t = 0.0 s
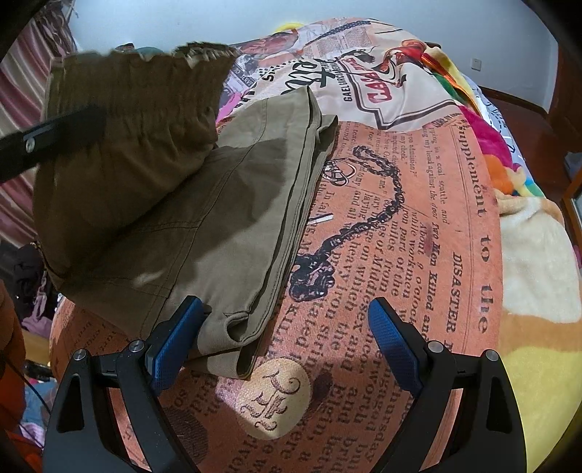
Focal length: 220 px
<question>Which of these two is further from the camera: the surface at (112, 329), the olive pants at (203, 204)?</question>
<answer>The olive pants at (203, 204).</answer>
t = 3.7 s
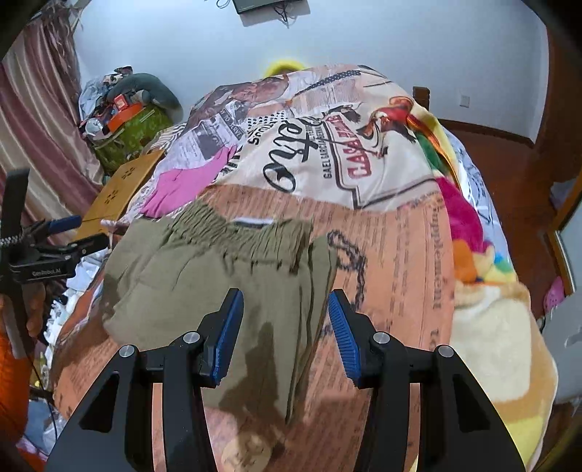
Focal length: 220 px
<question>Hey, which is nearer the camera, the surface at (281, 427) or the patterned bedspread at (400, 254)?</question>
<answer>The surface at (281, 427).</answer>
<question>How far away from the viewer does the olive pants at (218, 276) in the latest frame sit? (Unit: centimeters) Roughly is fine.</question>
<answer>21 cm.</answer>
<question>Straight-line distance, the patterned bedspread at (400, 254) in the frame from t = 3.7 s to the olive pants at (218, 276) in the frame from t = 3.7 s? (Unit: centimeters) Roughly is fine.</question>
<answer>21 cm.</answer>
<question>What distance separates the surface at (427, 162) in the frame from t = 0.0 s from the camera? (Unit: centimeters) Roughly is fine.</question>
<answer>21 cm.</answer>
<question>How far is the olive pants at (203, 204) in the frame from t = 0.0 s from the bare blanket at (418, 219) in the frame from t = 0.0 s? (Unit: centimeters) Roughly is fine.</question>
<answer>17 cm.</answer>
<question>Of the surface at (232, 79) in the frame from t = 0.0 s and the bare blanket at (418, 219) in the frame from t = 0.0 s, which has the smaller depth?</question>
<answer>The bare blanket at (418, 219) in the frame from t = 0.0 s.</answer>
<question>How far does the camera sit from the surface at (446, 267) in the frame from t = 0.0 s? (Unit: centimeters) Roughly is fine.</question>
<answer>13 cm.</answer>
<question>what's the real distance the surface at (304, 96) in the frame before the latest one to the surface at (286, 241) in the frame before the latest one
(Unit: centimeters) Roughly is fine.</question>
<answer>21 cm.</answer>
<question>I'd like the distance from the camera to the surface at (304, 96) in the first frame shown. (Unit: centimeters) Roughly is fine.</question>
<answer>24 cm.</answer>
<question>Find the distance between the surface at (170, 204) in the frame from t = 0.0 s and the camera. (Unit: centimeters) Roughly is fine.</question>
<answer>15 cm.</answer>
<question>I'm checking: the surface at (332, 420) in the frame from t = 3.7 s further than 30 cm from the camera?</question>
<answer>No.</answer>
